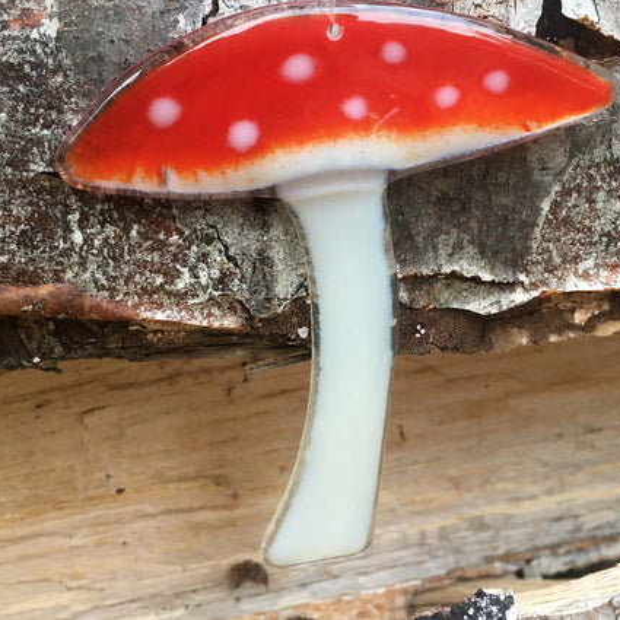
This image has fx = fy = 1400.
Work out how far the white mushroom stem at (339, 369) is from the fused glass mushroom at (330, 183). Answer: Estimated: 0.035 m.
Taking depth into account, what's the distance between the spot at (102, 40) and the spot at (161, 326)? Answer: Straight line: 0.051 m.
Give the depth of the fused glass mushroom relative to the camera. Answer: The fused glass mushroom sits about 0.249 m away.
